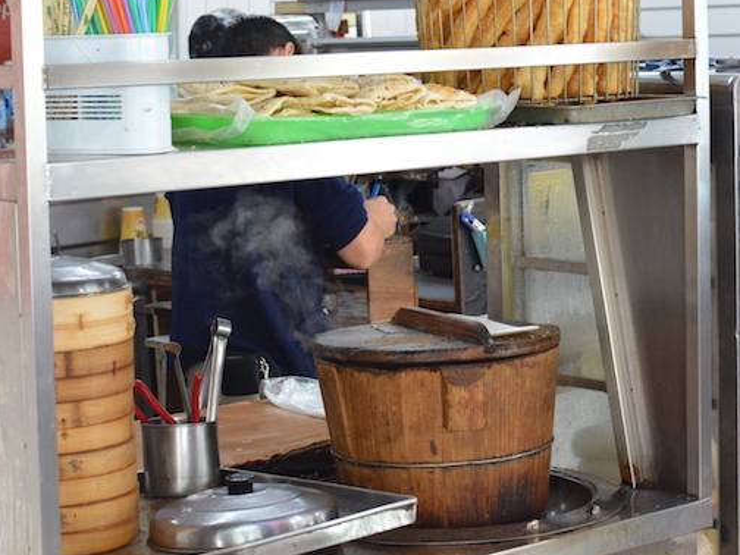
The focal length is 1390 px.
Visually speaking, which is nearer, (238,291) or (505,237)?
(505,237)

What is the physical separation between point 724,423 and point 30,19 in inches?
50.0

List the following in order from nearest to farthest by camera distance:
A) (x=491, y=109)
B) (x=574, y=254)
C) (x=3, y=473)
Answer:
(x=3, y=473)
(x=491, y=109)
(x=574, y=254)

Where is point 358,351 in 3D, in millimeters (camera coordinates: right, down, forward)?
(-15, 99, 1871)

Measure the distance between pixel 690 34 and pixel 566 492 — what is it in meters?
0.71

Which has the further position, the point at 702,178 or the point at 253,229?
the point at 253,229

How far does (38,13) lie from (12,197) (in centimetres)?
19

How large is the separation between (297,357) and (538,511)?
133 centimetres

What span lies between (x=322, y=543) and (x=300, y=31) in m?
3.61

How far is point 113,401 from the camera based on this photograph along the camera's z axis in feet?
5.39

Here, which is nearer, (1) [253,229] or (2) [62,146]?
(2) [62,146]

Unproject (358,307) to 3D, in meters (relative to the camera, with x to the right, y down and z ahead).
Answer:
(-0.04, 0.10, 4.67)

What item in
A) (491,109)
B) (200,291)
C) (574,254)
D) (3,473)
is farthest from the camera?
(200,291)

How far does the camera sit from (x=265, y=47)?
3376 millimetres

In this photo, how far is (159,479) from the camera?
6.05ft

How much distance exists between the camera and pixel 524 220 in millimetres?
2435

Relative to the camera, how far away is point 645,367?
2147 millimetres

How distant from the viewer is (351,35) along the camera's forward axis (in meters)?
5.35

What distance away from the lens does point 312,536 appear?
1644 millimetres

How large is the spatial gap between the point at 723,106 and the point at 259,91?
75 cm

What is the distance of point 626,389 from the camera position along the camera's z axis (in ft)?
7.03

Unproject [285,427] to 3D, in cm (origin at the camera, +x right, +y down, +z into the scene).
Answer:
(-15, 26, 247)

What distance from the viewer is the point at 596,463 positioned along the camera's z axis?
95.5 inches
